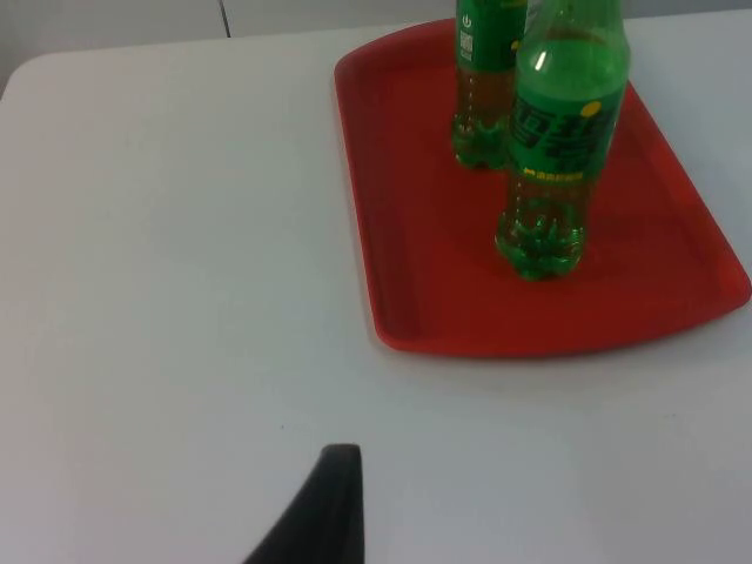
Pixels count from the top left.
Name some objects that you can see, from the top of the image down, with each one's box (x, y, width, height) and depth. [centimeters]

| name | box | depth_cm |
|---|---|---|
| green plastic bottle | [496, 0, 134, 280] | 38.5 |
| green plastic bottle | [451, 0, 77, 168] | 48.7 |
| red tray | [335, 20, 416, 337] | 51.6 |

